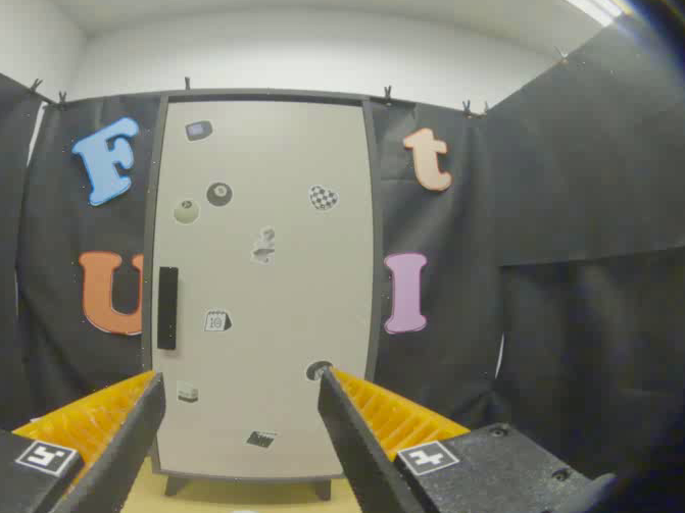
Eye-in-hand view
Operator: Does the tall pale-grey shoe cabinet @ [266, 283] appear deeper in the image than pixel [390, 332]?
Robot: no
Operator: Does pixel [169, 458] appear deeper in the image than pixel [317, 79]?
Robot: no
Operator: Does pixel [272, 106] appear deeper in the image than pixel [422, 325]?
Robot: no
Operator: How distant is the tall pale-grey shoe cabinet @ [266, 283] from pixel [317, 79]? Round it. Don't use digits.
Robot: five feet
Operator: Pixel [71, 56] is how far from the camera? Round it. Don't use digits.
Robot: four feet
